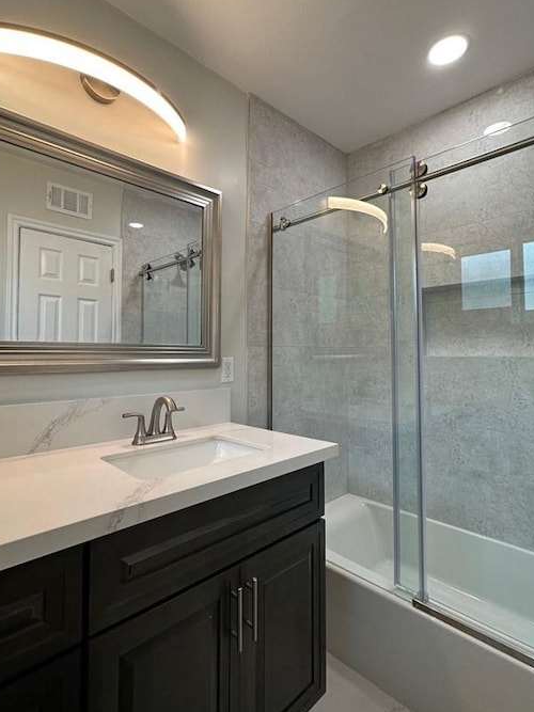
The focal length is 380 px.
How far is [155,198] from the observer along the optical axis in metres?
1.42

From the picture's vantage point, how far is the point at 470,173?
5.90 ft

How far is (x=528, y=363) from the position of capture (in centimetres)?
174

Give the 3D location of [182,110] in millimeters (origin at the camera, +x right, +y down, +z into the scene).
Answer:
(-351, -1015, 1524)

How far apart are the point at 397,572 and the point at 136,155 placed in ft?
6.22

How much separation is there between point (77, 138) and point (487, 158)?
5.02 ft

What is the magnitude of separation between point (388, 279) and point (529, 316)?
630 millimetres

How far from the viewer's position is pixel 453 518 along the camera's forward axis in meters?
1.94

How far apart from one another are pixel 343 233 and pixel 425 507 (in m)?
1.41

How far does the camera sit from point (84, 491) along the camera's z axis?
2.72ft

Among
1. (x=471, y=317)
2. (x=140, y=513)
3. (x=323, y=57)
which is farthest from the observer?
(x=471, y=317)

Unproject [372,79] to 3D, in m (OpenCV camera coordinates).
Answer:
(0.48, -1.28, 1.72)

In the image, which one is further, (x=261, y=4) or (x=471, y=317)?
(x=471, y=317)

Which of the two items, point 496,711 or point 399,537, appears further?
point 399,537

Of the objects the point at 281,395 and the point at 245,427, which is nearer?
the point at 245,427

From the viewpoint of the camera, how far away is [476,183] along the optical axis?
1805 millimetres

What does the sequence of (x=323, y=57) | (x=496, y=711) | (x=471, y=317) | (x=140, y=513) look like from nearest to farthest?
(x=140, y=513)
(x=496, y=711)
(x=323, y=57)
(x=471, y=317)

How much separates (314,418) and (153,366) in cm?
99

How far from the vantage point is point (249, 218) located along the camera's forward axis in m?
1.79

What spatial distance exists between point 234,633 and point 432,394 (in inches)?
57.0

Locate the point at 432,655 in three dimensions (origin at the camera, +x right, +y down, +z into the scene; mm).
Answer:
(547, 994, 1329)

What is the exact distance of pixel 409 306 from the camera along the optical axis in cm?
176

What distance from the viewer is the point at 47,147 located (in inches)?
45.3
